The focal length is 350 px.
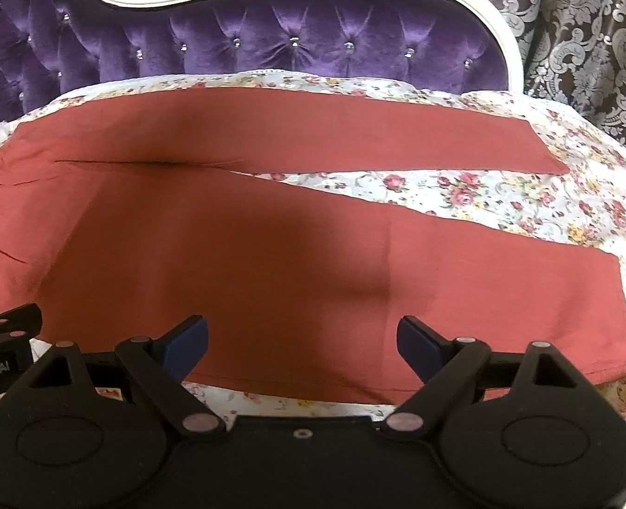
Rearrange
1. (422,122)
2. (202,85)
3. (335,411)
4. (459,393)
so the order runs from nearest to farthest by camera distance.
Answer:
1. (459,393)
2. (335,411)
3. (422,122)
4. (202,85)

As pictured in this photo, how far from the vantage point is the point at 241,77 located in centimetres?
49.3

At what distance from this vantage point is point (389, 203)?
326 millimetres

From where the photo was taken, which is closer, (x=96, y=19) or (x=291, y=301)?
(x=291, y=301)

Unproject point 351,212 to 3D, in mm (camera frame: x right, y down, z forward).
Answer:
(35, -38, 311)

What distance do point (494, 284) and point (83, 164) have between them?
45.7cm

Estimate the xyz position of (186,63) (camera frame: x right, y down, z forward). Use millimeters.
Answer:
(-227, -343, 527)

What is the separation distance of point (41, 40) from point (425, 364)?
812mm

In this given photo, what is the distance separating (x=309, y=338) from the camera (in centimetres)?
24.0

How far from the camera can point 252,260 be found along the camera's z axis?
0.276m

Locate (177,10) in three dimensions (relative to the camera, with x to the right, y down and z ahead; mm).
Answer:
(-237, -425, 463)

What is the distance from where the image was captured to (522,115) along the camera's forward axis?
472 mm

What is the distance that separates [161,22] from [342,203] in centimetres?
49.8

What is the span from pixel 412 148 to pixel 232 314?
27.6cm

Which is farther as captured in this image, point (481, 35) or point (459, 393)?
point (481, 35)

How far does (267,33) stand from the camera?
47.8 centimetres

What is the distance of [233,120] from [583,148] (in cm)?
53.4

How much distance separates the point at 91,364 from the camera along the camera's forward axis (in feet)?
0.249

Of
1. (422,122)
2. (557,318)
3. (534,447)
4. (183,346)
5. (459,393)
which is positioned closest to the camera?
(534,447)

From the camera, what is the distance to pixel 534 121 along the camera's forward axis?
461 millimetres

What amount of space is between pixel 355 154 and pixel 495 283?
20.0 cm

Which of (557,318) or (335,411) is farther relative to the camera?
(557,318)

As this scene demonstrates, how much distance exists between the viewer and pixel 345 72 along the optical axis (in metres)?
0.514
